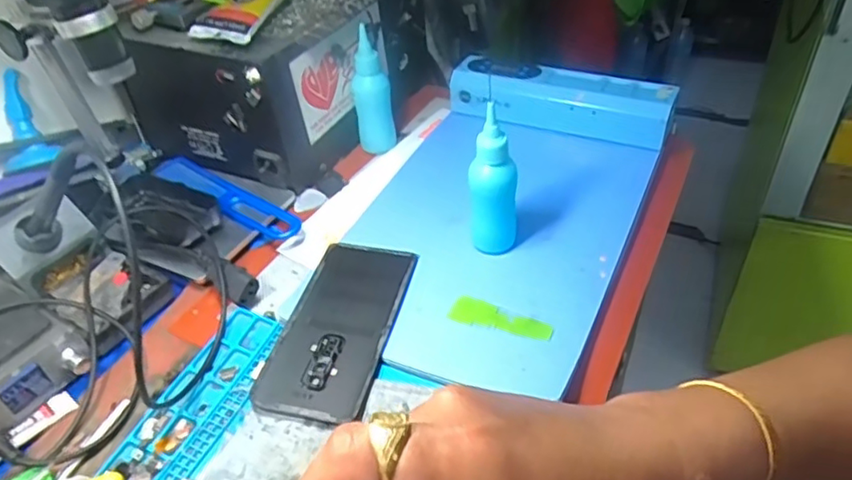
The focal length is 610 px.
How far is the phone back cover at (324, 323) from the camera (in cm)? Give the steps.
Endpoints: (366, 247), (302, 419)
Actual size ≈ 12.8 cm
Size in the image = √((366 − 302)² + (419 − 247)²) = 184 px
Depth = focal length × actual size ÷ size in the image = 610 × 12.8 ÷ 184 = 42.4 cm
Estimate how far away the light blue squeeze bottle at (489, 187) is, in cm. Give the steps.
Endpoints: (492, 101), (492, 255)
Actual size ≈ 11.2 cm
Size in the image = 255 − 101 = 154 px
Depth = focal length × actual size ÷ size in the image = 610 × 11.2 ÷ 154 = 44.4 cm
